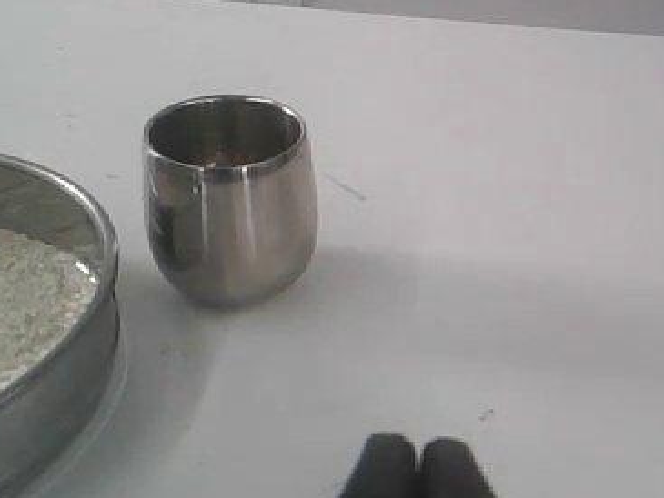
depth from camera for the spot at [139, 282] approximately 45.4 centimeters
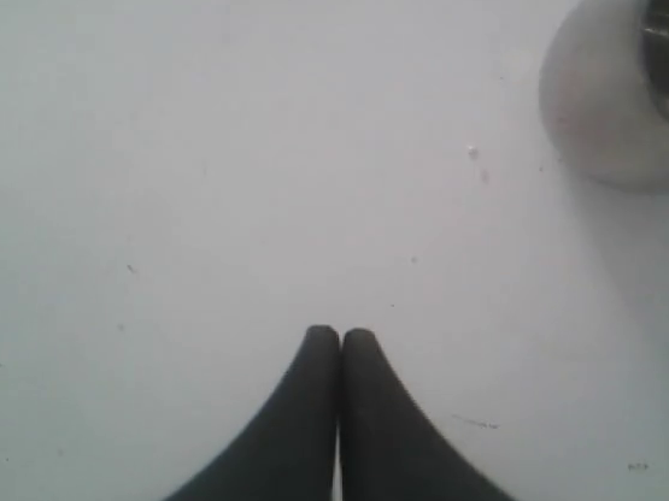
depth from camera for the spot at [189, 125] approximately 21.9 centimeters
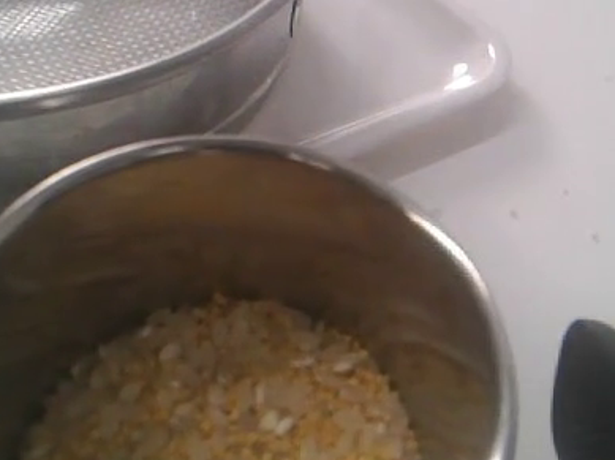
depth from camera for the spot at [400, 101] approximately 25.0 centimeters
